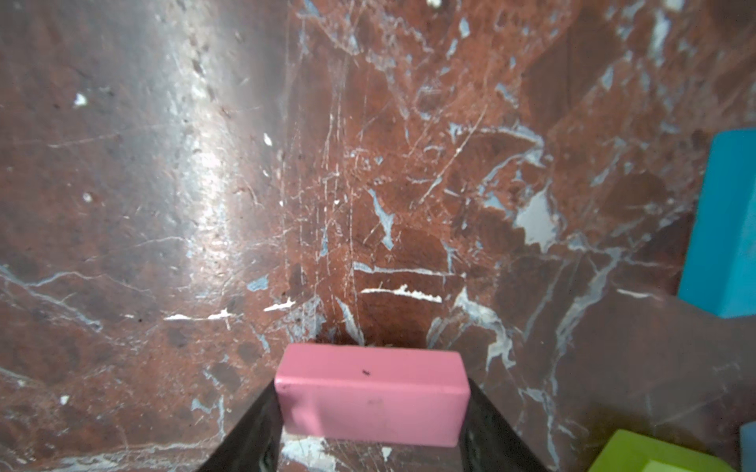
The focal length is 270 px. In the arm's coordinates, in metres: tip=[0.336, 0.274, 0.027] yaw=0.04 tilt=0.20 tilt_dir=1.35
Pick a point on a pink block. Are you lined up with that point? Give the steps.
Pink block: at (372, 393)
Spot straight below the gripper: (371, 388)
Gap right in the image ~ -0.001 m
Gap up in the image ~ 0.010 m
Image right, in the arm's axes = (cos(yaw), sin(yaw)) = (cos(0.04), sin(0.04)) = (0.999, 0.040)
Image up, in the arm's axes = (-sin(yaw), cos(yaw)) = (-0.040, 0.999)
Move = gap right * image right + gap up * image up = -0.001 * (0.999, 0.040) + 0.010 * (-0.040, 0.999) = (-0.001, 0.010) m
Goal = tip + move = (0.336, 0.274) + (-0.001, 0.010) = (0.335, 0.284) m
Distance to move = sqrt((-0.001)**2 + 0.010**2) = 0.010 m
Lined up (within 0.02 m)? 0.010 < 0.02, so yes
